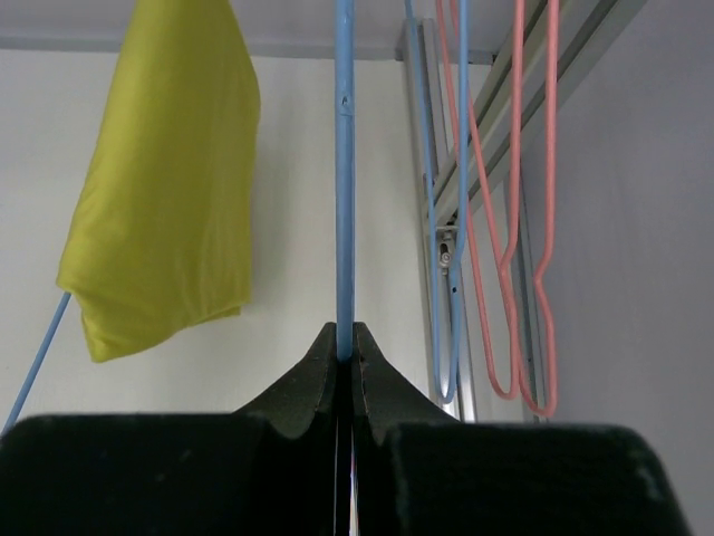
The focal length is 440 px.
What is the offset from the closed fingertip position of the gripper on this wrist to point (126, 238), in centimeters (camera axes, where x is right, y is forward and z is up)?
(-13.3, 10.8, 4.0)

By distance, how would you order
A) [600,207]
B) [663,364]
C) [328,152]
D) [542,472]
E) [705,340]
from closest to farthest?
[542,472] → [705,340] → [663,364] → [600,207] → [328,152]

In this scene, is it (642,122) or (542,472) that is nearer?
(542,472)

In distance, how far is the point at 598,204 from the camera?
444 mm

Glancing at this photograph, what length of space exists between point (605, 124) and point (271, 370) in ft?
1.452

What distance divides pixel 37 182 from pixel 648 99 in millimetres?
686

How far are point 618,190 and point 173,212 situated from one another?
1.294 feet

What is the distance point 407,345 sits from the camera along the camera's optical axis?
529 mm

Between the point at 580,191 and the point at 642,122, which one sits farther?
the point at 580,191

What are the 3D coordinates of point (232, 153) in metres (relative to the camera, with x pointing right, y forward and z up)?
(-0.114, 0.400, 0.108)

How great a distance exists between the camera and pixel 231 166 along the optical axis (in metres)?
0.398

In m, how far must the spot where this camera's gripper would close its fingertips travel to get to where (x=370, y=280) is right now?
0.397

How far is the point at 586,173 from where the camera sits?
0.463m

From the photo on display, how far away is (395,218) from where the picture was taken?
0.567m

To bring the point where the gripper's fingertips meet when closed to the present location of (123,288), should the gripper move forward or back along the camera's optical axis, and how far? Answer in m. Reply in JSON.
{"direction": "forward", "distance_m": 0.107}

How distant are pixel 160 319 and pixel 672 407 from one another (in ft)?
1.297

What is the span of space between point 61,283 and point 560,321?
49.3 centimetres

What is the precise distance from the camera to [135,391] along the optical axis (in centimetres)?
50.0

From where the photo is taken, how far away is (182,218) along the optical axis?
12.18 inches

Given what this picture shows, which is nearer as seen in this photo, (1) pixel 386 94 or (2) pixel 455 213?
(2) pixel 455 213

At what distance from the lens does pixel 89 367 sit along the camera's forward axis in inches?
19.82

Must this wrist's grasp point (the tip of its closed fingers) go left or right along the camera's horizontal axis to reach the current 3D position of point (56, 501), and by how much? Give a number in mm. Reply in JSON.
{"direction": "left", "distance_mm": 17}

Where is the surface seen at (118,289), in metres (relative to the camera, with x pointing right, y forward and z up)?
(-0.139, 0.253, -0.010)

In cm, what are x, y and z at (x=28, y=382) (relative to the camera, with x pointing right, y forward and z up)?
(-37.4, 49.1, -12.6)

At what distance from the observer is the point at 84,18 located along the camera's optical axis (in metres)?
0.585

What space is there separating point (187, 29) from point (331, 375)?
0.316 metres

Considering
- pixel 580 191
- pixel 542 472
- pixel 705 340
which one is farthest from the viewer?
pixel 580 191
